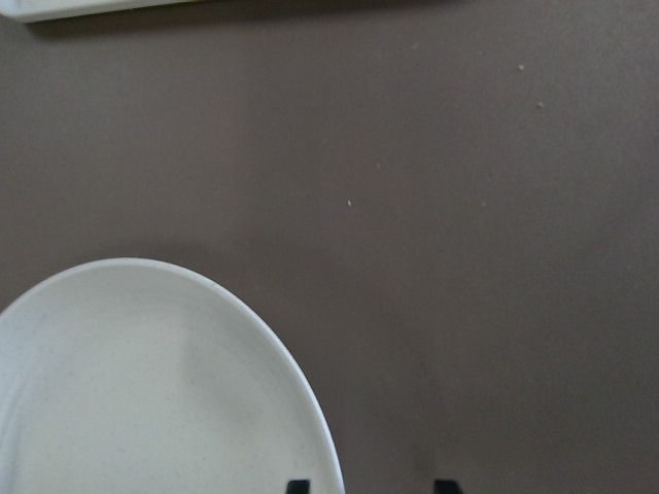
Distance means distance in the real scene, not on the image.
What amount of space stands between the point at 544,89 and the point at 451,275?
3.33 inches

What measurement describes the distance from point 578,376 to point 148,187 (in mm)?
209

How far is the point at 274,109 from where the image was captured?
0.23 m

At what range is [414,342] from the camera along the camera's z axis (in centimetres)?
18.9

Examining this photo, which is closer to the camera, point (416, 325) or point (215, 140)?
point (416, 325)

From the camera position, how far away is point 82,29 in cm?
27.7

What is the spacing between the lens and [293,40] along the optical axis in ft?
0.76

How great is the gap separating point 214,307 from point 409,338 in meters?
0.08

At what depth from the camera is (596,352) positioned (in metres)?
0.17

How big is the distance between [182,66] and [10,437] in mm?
204

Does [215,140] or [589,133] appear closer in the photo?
[589,133]

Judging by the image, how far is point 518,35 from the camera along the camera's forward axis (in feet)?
0.66

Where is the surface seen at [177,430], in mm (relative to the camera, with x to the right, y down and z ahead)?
(-67, 81, 207)

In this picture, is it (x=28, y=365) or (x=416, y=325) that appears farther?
(x=28, y=365)

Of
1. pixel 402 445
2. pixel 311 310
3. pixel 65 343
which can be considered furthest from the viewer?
pixel 65 343

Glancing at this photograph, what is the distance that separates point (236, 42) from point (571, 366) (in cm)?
21.2

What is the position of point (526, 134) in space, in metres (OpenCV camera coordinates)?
(0.079, -0.045, 0.192)

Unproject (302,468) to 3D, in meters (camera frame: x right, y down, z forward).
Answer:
(-0.011, 0.087, 0.184)

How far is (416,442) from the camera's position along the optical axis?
7.14 inches

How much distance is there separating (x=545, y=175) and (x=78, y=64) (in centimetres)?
25.6

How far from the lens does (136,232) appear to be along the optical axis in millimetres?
239

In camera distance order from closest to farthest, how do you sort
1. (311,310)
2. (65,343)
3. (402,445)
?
(402,445) → (311,310) → (65,343)

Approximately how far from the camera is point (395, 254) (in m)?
0.20
